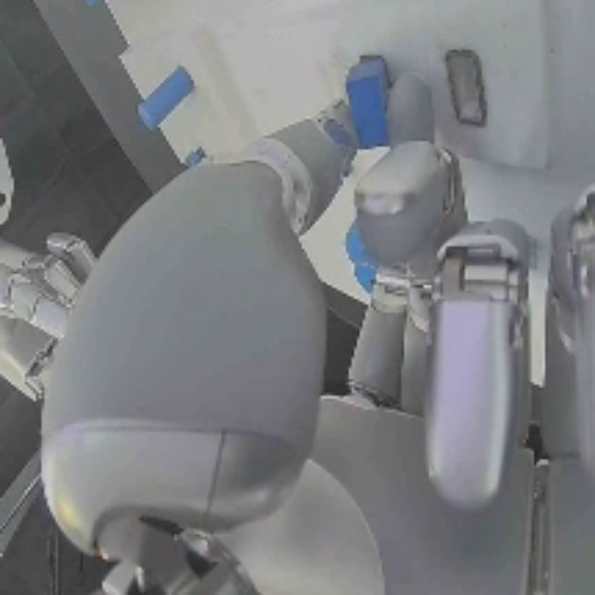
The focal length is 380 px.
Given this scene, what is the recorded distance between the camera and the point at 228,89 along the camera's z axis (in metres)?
0.216

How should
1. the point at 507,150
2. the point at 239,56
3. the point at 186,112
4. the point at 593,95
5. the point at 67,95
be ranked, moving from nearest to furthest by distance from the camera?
the point at 593,95, the point at 507,150, the point at 239,56, the point at 186,112, the point at 67,95

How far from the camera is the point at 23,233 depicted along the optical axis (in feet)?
3.193

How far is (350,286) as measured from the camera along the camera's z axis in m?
0.326

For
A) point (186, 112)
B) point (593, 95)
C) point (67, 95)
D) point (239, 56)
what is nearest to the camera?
point (593, 95)

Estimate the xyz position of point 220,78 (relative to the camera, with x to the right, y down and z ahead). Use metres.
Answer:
(-0.049, -0.105, 0.211)

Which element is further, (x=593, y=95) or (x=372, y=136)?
(x=372, y=136)

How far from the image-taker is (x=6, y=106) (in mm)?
808

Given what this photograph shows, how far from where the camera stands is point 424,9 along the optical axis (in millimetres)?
96

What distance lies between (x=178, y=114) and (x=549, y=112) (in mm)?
265

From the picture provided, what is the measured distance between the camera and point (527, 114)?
9.8 centimetres

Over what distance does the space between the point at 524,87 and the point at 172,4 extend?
0.210 meters

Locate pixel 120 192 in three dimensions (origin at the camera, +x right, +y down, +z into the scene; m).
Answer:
(-0.620, -0.268, 1.215)

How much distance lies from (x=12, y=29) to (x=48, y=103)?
0.204 metres

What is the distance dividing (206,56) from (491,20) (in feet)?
0.554

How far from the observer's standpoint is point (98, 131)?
106.8cm

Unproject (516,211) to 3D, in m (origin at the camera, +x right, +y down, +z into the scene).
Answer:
(0.092, -0.026, 0.139)

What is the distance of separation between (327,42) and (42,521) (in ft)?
4.568

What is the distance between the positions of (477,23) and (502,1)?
0.40 inches

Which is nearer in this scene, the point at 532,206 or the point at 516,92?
the point at 516,92

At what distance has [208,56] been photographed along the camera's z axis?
0.201m

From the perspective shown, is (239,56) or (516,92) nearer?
(516,92)

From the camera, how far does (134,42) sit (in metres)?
0.283
